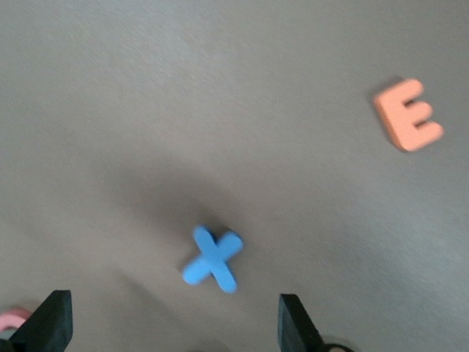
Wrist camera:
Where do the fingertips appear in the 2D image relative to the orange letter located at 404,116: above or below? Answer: Below
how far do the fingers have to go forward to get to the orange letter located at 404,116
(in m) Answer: 0.015 metres
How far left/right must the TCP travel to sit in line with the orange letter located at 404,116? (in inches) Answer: Right: 4.4 inches
